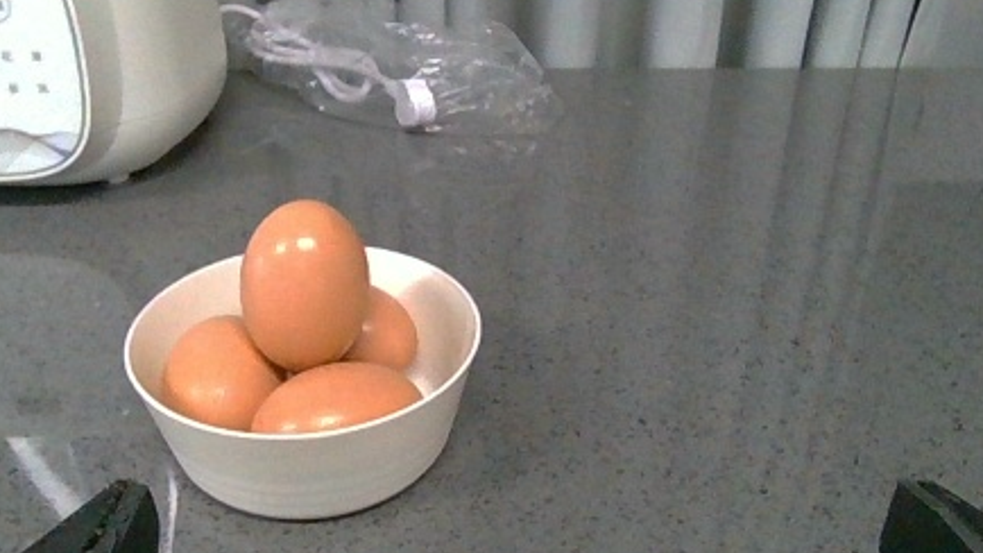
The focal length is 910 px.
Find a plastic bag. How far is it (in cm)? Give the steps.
Location: (372, 66)
Endpoints: (378, 123), (398, 21)
Span in pixels = sqrt((398 - 378)^2 + (123 - 21)^2) = 104 px
Actual span ≈ 7.0 cm
Depth = focal length * actual span / span in pixels = 910 * 7.0 / 104 = 61.2 cm
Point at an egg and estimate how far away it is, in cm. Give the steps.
Location: (302, 268)
Endpoints: (304, 200), (304, 368)
Span in pixels = 368 - 200 = 168 px
Actual span ≈ 5.4 cm
Depth = focal length * actual span / span in pixels = 910 * 5.4 / 168 = 29.2 cm
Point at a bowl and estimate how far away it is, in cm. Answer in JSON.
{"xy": [322, 474], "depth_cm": 26.6}
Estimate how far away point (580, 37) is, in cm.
72.0
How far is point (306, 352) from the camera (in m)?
0.29
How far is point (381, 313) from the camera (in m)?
0.32
